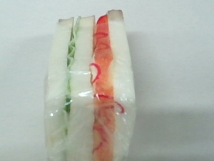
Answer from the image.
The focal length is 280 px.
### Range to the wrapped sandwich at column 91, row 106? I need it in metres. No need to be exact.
Maybe 0.12 metres.

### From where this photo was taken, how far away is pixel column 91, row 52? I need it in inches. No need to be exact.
That's 6 inches.

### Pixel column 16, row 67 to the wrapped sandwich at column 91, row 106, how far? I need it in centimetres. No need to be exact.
Best guess: 16 centimetres.

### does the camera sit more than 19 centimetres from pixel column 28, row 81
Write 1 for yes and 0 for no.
1

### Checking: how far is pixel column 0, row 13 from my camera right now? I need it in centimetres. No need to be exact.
Somewhere near 25 centimetres.

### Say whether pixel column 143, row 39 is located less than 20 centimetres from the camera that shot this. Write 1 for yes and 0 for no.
0

